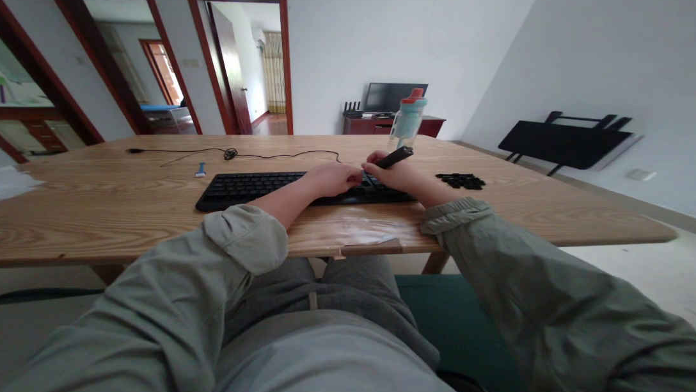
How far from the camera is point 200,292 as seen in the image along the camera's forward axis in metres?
0.17

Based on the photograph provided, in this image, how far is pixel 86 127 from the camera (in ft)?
5.02

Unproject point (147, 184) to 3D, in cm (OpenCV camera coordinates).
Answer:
(-43.9, -3.1, 36.3)

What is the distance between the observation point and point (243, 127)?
2.71 m

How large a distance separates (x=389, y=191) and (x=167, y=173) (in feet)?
1.71

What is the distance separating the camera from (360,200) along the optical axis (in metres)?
0.40

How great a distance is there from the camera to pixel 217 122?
2.21 m

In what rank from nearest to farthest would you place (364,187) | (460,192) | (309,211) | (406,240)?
1. (406,240)
2. (309,211)
3. (364,187)
4. (460,192)

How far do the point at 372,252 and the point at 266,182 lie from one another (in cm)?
26.0

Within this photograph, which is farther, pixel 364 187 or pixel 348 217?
pixel 364 187

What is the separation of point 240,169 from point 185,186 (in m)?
0.14

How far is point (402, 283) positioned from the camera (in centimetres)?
68.6

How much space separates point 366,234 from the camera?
0.31 m

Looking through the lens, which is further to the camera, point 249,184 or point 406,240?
point 249,184

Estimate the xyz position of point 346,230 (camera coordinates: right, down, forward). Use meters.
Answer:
(-0.005, 0.069, 0.318)

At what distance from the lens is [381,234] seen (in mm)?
319

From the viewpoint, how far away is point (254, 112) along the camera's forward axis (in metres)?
3.91

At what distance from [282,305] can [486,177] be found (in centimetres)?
59.8

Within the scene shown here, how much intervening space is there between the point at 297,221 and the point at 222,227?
141 mm

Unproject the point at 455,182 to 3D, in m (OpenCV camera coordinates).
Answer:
(0.242, -0.045, 0.505)

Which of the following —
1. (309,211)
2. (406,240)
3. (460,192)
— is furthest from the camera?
(460,192)

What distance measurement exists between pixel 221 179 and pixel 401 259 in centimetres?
81.5

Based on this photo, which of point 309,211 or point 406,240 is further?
point 309,211
